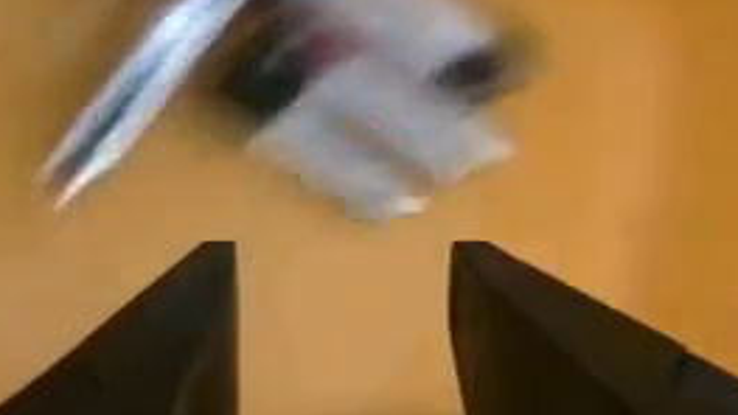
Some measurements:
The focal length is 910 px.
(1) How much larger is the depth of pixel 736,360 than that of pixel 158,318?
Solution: 0.155 m
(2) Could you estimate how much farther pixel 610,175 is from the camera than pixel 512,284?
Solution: 0.108 m
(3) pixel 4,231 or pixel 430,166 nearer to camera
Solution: pixel 4,231
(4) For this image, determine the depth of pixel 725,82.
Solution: 0.213 m
